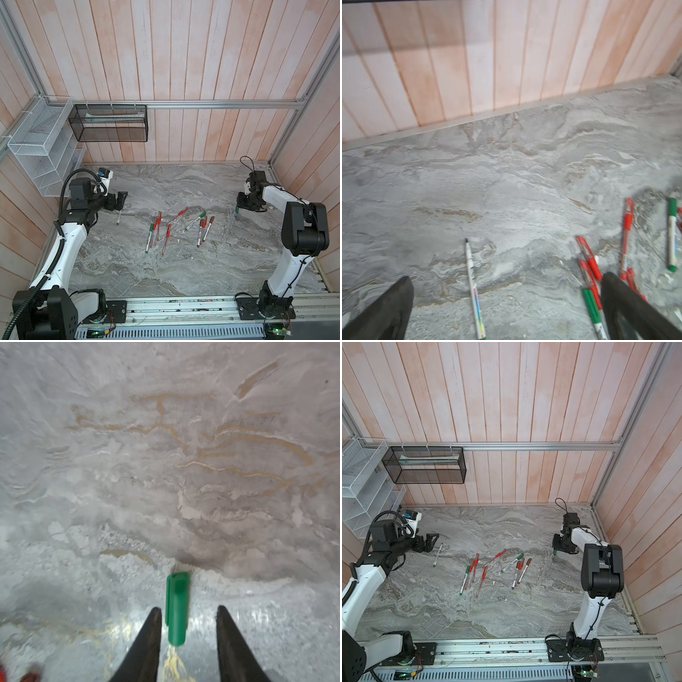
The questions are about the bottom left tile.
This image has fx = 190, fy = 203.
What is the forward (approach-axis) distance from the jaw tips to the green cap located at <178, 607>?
0.014 metres.
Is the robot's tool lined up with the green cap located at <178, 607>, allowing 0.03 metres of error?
Yep.
